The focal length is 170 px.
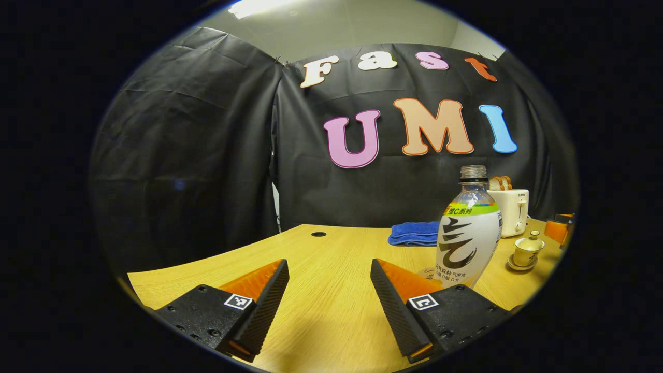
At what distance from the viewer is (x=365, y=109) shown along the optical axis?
69.9 centimetres

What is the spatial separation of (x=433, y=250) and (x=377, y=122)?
2.065 feet

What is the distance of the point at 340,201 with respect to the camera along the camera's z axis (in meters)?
0.75

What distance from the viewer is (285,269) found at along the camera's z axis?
12.8 centimetres

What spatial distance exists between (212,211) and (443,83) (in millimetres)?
1300

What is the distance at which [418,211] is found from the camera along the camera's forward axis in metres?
0.65

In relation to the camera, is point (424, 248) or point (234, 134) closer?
point (424, 248)

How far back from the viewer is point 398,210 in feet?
2.22

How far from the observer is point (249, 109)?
667mm

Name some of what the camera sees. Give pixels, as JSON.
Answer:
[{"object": "teacup", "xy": [528, 252]}, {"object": "uncapped water bottle", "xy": [468, 233]}]

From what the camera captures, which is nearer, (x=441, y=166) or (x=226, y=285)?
(x=226, y=285)

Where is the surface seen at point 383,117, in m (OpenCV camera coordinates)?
(0.226, -0.381, 0.672)

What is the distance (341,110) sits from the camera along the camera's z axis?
74.3cm

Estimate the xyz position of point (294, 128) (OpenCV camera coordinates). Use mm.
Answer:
(-199, -358, 780)

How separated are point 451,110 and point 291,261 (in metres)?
0.93

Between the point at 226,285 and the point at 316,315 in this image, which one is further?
the point at 316,315

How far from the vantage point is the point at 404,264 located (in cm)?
30.9

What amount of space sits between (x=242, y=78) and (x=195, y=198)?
28.93 inches
